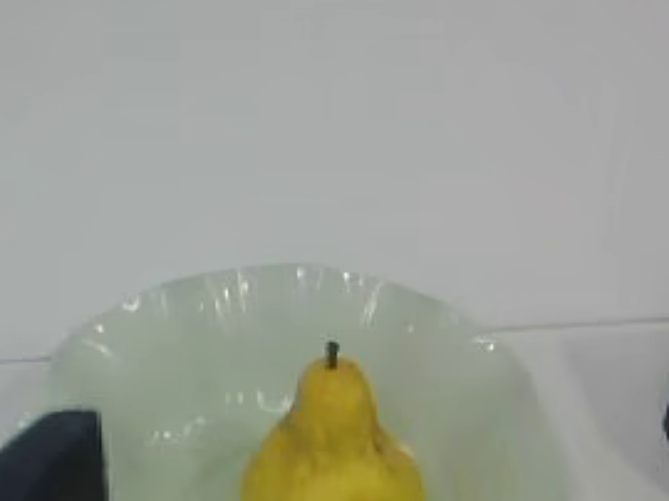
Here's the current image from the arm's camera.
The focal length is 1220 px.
less depth (the spot at pixel x=667, y=403 vs the spot at pixel x=73, y=43): the spot at pixel x=667, y=403
distance from camera to the spot at pixel x=65, y=73: 81.0 centimetres
estimated depth of the spot at pixel x=115, y=261: 66.2 centimetres
the spot at pixel x=73, y=43 distance from the spot at pixel x=65, y=73: 4.2 centimetres
camera range to the spot at pixel x=417, y=55: 87.0 centimetres
